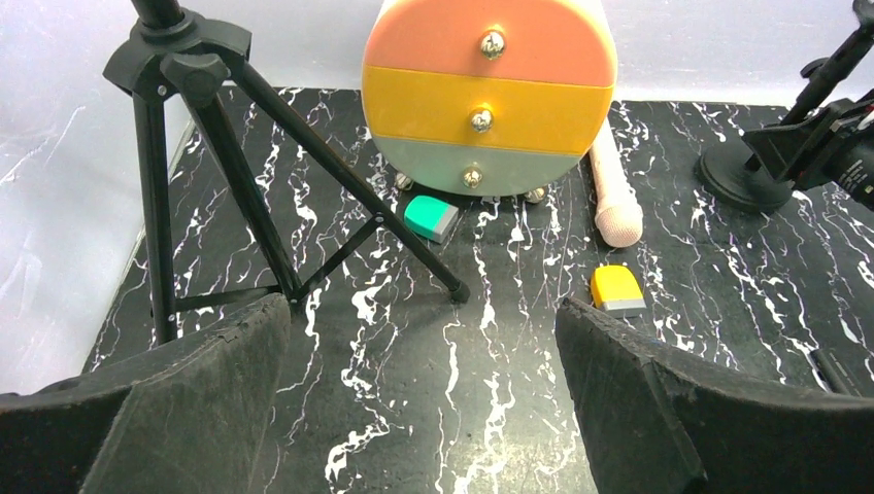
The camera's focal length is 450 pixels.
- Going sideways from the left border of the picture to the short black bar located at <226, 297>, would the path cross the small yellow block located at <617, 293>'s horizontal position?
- No
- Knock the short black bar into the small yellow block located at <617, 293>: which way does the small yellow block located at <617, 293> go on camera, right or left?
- Right
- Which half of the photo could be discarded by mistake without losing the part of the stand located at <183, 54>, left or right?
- Right
